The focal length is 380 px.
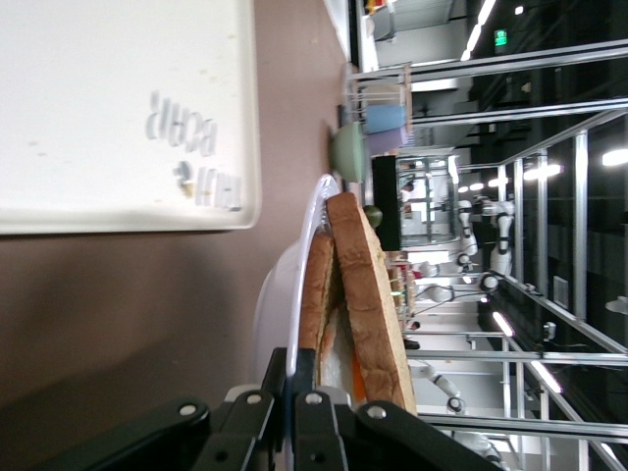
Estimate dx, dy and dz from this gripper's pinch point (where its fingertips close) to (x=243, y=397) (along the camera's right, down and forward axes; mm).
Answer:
(-13, -13, -46)

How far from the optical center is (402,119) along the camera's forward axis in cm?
105.8

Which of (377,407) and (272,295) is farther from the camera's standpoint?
(272,295)

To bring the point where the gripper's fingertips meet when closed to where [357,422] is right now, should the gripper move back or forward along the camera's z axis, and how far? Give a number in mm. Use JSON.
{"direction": "back", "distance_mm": 54}

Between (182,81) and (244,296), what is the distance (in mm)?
184

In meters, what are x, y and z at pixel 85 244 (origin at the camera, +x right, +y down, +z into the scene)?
(-0.107, 0.002, 0.175)

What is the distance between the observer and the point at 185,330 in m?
0.251

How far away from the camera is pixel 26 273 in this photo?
0.147 meters

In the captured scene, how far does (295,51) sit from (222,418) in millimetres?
560

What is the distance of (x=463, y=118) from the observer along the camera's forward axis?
1.739 meters

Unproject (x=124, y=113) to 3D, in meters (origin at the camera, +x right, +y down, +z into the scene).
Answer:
(-0.103, -0.067, 0.201)

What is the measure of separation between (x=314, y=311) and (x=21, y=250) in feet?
0.425

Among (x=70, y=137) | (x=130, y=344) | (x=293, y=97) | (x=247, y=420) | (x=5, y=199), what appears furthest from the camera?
(x=293, y=97)

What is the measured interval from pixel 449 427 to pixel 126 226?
52.80 inches

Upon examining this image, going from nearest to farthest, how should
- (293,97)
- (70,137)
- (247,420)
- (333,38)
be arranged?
1. (247,420)
2. (70,137)
3. (293,97)
4. (333,38)

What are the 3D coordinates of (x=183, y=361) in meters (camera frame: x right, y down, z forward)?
(-0.087, 0.079, 0.246)

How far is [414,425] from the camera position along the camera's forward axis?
0.341 ft

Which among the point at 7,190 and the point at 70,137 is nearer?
the point at 7,190

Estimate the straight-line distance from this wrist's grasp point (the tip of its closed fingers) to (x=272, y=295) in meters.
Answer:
0.041

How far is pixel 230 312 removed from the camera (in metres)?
0.315

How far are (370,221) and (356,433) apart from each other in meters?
0.970

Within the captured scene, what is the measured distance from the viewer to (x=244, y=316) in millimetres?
343

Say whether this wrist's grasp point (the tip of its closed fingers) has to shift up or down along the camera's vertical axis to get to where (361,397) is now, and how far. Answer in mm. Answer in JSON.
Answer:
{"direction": "down", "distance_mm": 26}

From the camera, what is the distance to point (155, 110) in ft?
0.746

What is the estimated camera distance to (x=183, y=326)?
24.9 centimetres

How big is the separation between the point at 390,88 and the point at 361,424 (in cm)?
108.6

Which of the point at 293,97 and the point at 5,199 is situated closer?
the point at 5,199
